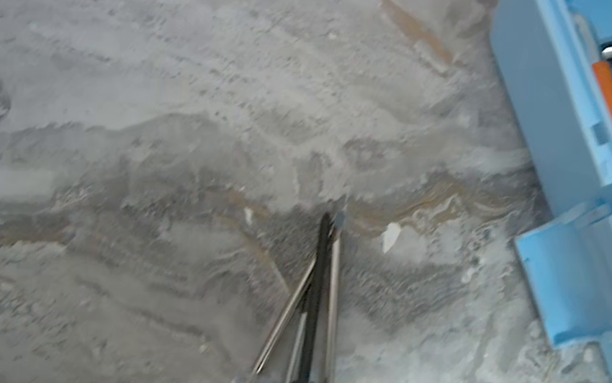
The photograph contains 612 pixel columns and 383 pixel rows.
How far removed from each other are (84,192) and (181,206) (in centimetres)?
4.0

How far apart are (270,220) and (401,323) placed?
0.071 m

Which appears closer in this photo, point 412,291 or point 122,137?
point 412,291

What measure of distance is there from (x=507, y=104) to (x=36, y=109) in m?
0.210

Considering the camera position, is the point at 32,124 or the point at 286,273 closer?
the point at 286,273

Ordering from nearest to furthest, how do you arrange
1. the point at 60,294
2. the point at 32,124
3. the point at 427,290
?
the point at 427,290 → the point at 60,294 → the point at 32,124

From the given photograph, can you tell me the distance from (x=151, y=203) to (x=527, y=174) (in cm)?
16.7

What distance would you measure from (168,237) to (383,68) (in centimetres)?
11.9

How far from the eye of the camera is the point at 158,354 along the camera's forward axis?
215 millimetres

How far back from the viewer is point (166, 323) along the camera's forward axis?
0.714 feet

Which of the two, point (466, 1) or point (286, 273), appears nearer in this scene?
point (286, 273)

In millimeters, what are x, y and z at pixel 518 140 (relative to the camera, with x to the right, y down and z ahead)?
(101, -23, 215)

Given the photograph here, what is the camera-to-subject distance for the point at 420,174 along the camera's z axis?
218 millimetres

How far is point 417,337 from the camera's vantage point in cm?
20.1

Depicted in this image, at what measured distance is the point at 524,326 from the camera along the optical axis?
0.638 feet

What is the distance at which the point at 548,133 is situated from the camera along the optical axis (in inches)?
7.16

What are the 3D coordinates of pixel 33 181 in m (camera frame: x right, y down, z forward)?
(-0.109, -0.003, 0.240)

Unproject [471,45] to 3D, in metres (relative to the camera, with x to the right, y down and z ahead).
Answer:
(0.082, -0.067, 0.230)

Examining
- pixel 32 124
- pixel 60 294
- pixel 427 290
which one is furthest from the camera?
pixel 32 124

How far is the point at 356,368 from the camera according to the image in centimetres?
20.1

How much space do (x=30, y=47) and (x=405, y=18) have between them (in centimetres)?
16.8

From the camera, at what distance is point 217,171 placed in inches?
9.09

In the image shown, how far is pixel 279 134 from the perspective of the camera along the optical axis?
0.760ft
